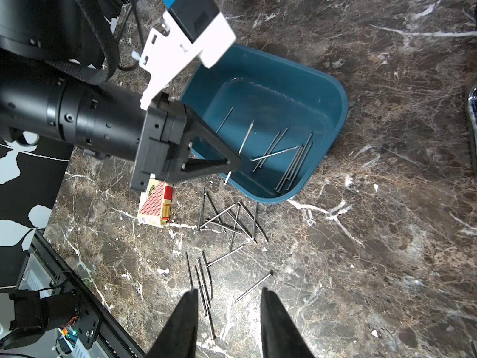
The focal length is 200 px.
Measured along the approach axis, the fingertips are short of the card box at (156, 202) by 0.270 metres.
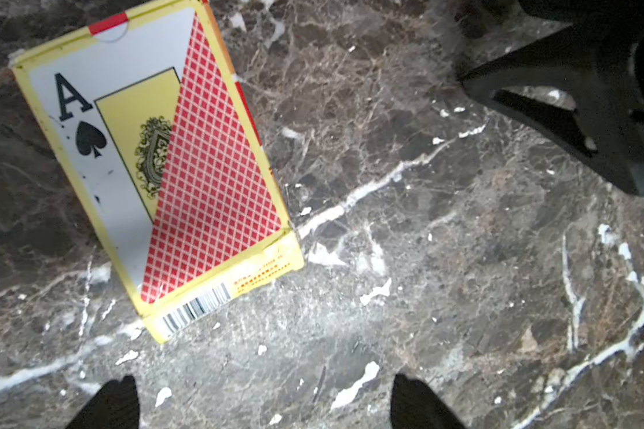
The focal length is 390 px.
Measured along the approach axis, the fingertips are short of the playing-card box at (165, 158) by 0.063 metres.
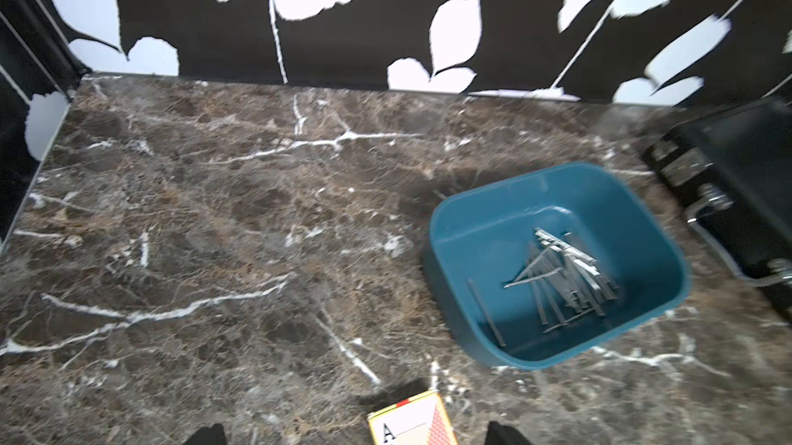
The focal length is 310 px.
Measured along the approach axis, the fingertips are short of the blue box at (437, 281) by 0.198 metres.
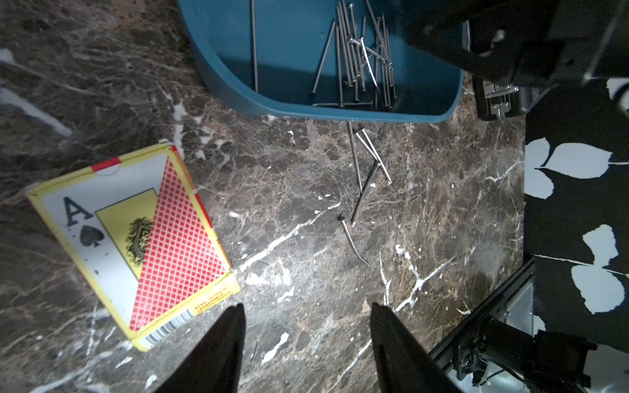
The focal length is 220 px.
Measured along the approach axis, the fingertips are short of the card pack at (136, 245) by 0.038 metres.
